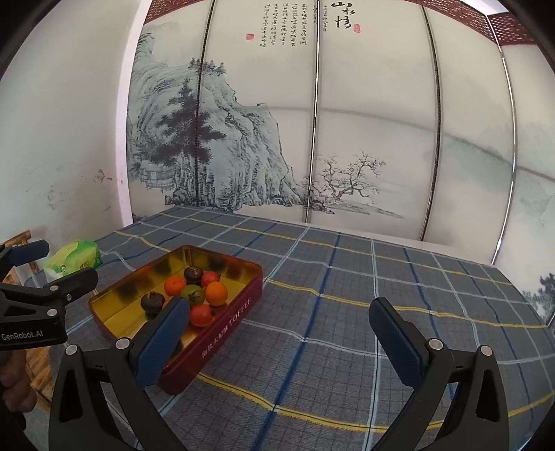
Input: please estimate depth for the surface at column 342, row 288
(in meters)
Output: Depth: 0.378 meters.
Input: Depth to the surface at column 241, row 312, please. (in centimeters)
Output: Somewhere near 28.3 centimeters.
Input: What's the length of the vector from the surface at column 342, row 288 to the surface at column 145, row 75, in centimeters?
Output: I'd say 126.9 centimeters.
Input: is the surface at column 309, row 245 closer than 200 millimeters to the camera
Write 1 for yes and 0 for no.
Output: 0
